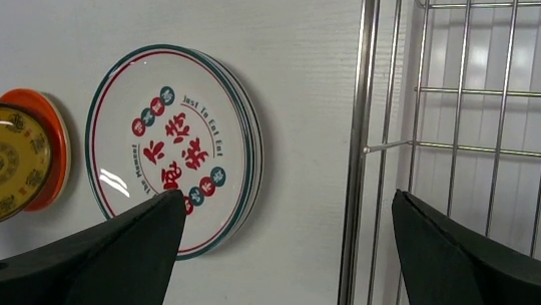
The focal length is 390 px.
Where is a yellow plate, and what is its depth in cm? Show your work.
Position in the image: (18, 155)
Opposite edges: (18, 107), (18, 211)
Size in pixels = 211 − 107 = 104 px
Physical size ≈ 11.8 cm
Distance from the camera = focal length × physical size / size in pixels = 390 × 11.8 / 104 = 44.2 cm
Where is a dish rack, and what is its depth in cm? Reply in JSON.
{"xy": [492, 90], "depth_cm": 26.7}
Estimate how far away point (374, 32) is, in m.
0.17
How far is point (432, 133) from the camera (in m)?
0.30
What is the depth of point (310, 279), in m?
0.35
